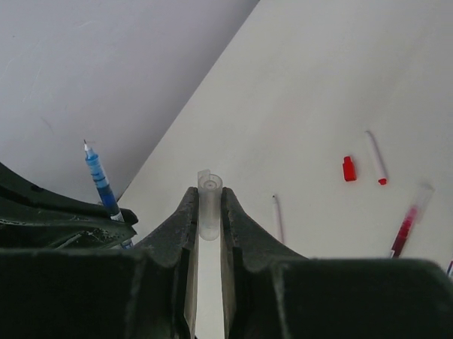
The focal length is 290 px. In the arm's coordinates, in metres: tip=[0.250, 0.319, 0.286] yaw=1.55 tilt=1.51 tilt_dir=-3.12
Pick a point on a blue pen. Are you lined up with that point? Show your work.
Blue pen: pixel (100, 178)
Where the gripper would land if it went straight down: (357, 283)
Gap right in the image ≈ -0.091 m
Gap up in the image ≈ 0.036 m
Image right, in the arm's axes = (cos(yaw), sin(yaw)) = (cos(1.55), sin(1.55)) = (0.021, 1.000)
Image up, in the arm's axes = (-sin(yaw), cos(yaw)) = (-1.000, 0.021)
Move = gap right · image right + gap up · image up = -0.091 · (0.021, 1.000) + 0.036 · (-1.000, 0.021) = (-0.038, -0.090) m
Target = tip + move = (0.250, 0.319) + (-0.038, -0.090) = (0.212, 0.229) m
Distance to move = √((-0.038)² + (-0.090)²) = 0.098 m
Lined up (within 0.02 m)? 0.098 ≥ 0.02, so no
